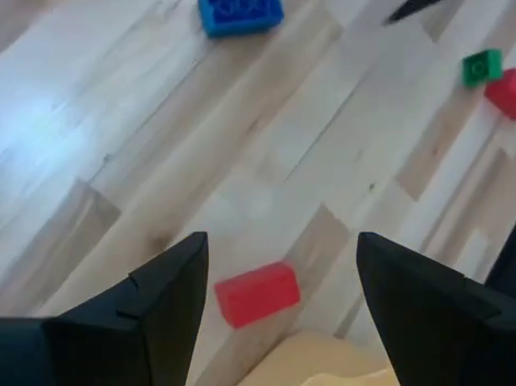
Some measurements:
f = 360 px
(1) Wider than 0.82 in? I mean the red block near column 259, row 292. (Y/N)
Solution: Y
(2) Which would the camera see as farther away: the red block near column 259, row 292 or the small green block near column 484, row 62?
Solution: the small green block
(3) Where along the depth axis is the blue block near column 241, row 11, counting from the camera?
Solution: 11.1 in
